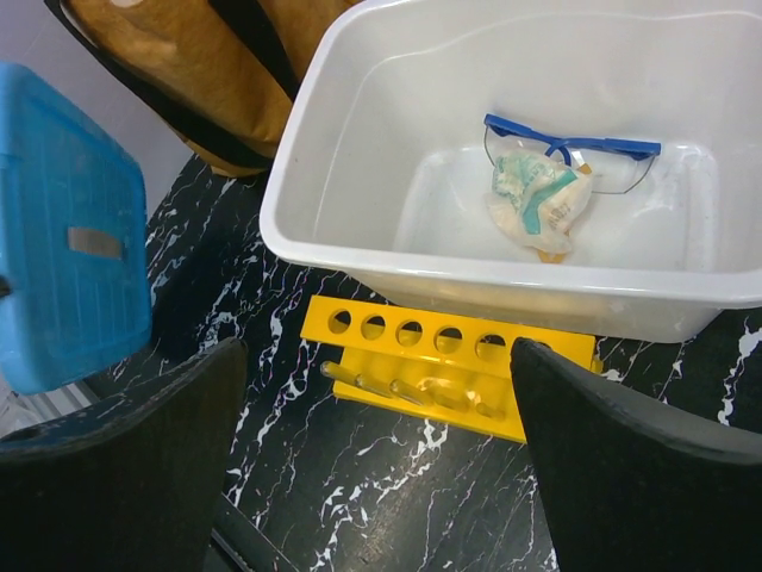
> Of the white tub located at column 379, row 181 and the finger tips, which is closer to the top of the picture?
The white tub located at column 379, row 181.
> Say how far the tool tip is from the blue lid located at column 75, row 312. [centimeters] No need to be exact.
Approx. 32 cm.
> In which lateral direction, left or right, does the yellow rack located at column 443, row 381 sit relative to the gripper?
Right.
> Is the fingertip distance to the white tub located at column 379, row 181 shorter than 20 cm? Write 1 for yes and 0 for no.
0
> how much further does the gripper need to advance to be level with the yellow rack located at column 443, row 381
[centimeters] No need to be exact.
Approx. 11 cm.
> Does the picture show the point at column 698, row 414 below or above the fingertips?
Below.
